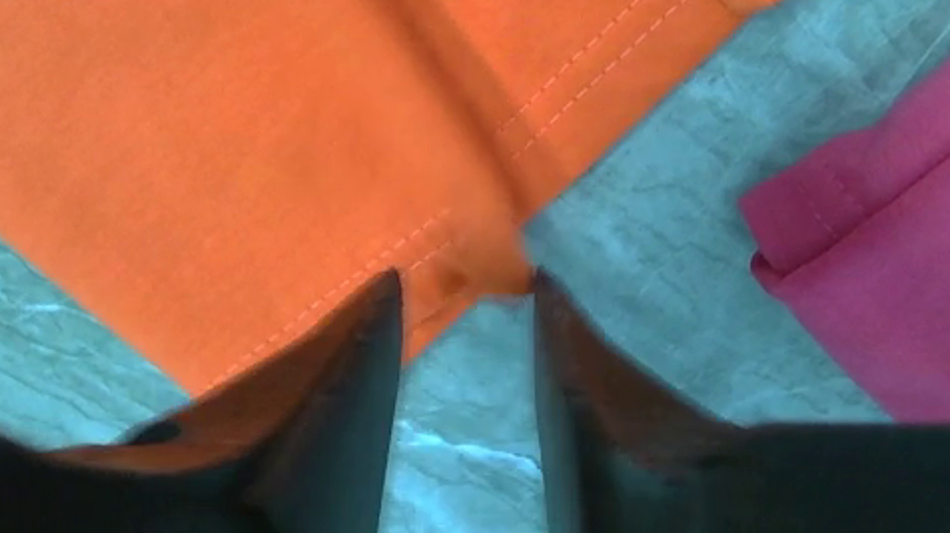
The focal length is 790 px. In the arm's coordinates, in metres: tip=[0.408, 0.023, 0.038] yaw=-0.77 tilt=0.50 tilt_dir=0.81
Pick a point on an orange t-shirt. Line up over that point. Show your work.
Orange t-shirt: pixel (248, 12)
Going straight down, the gripper lands at: (468, 246)
Gap right in the picture ≈ -0.042 m
Gap up in the picture ≈ 0.049 m
Picture right, in the arm's axes = (cos(yaw), sin(yaw)) = (cos(-0.77), sin(-0.77)) = (0.718, -0.696)
Picture up, in the arm's axes = (-sin(yaw), cos(yaw)) = (0.696, 0.718)
Move = gap right * picture right + gap up * picture up = -0.042 * (0.718, -0.696) + 0.049 * (0.696, 0.718) = (0.004, 0.064) m
Goal = tip + move = (0.408, 0.023) + (0.004, 0.064) = (0.412, 0.087) m
Distance to move = sqrt(0.004^2 + 0.064^2) = 0.064 m
Lined up already (within 0.02 m)? 0.064 >= 0.02, so no
